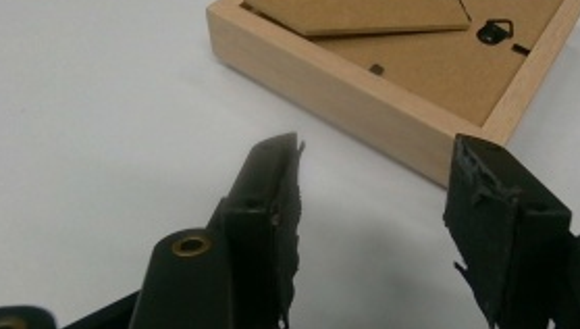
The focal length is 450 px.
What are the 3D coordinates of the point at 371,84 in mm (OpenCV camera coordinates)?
(28, -28, 153)

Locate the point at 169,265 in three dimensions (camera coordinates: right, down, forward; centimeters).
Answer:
(-1.7, 1.5, 6.8)

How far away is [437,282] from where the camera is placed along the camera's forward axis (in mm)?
145

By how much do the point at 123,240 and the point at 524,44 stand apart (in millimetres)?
166

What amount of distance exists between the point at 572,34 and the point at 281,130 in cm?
16.1

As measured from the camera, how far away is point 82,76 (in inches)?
7.81

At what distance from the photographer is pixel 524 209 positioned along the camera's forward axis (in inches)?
2.64

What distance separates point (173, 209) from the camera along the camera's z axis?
0.528ft

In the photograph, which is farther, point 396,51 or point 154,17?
point 154,17

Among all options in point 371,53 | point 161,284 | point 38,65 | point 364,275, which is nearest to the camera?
point 161,284

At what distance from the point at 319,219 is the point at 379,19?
8.0 cm

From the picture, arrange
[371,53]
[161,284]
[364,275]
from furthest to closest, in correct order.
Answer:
[371,53], [364,275], [161,284]

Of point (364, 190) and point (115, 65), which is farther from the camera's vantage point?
point (115, 65)

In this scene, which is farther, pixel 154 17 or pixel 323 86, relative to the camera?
pixel 154 17

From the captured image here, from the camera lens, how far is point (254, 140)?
178 millimetres

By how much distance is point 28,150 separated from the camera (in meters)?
0.176

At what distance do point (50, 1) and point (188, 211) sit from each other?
5.65 inches

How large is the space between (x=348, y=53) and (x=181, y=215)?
8.4 cm

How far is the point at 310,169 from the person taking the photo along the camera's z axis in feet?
0.558

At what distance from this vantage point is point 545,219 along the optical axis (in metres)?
0.066

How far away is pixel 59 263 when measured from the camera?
150 millimetres

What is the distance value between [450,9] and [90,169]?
0.153 m

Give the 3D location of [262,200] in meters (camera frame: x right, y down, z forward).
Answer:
(-0.004, 0.006, 0.076)
